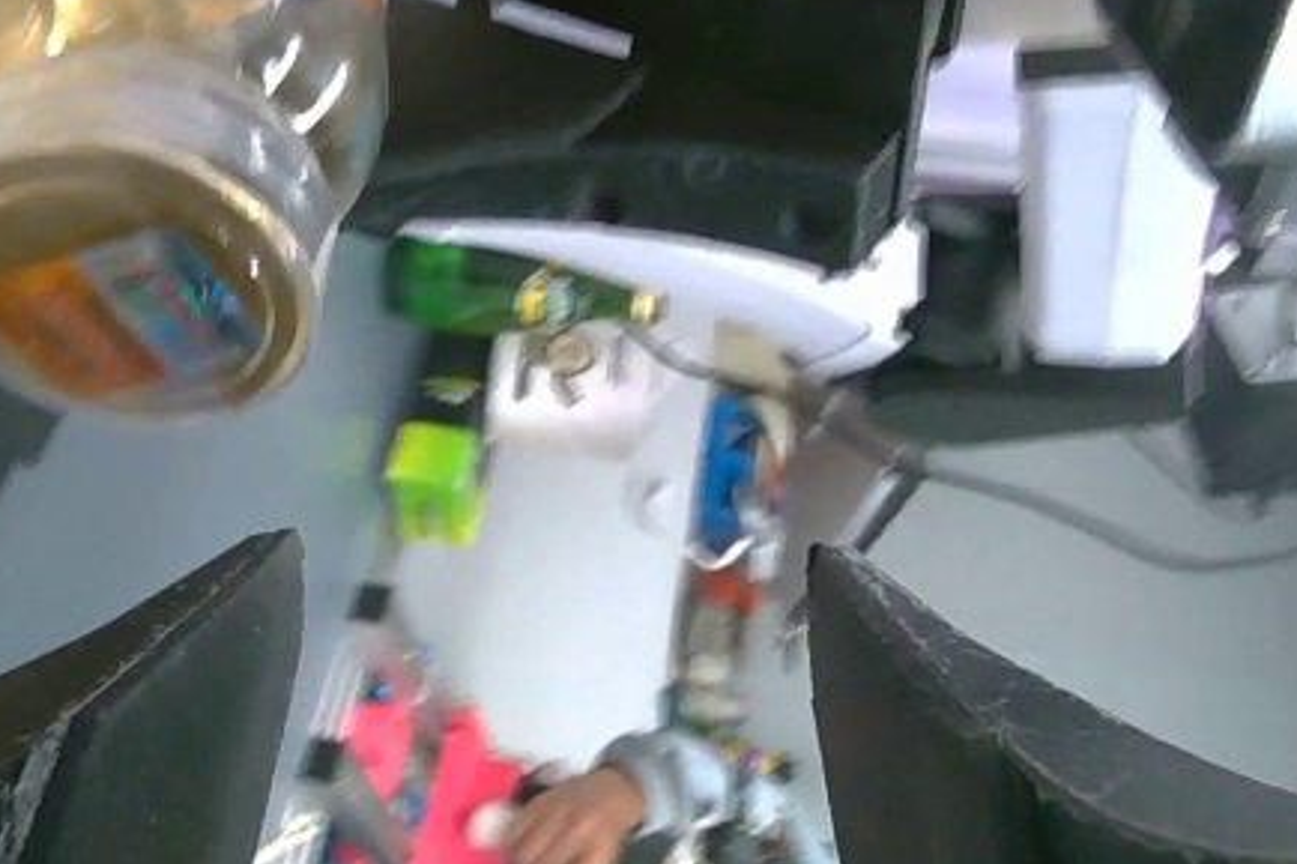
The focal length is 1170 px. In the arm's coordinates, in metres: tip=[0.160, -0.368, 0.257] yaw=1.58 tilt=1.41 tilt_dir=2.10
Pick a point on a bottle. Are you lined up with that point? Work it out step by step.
Bottle: pixel (159, 43)
Spot straight below the gripper: left of the picture
Gap right in the picture ≈ -0.017 m, ignoring height (the point only appears right of the landing spot because of the viewpoint)
Gap up in the picture ≈ 0.063 m
Picture right, in the arm's axes = (cos(yaw), sin(yaw)) = (cos(1.58), sin(1.58)) = (-0.009, 1.000)
Picture up, in the arm's axes = (-sin(yaw), cos(yaw)) = (-1.000, -0.009)
Move = gap right × picture right + gap up × picture up = -0.017 × (-0.009, 1.000) + 0.063 × (-1.000, -0.009) = (-0.063, -0.018) m
Goal = tip + move = (0.160, -0.368) + (-0.063, -0.018) = (0.097, -0.386) m
Distance to move = √((-0.063)² + (-0.018)²) = 0.066 m
Lined up (within 0.02 m)? 0.066 ≥ 0.02, so no
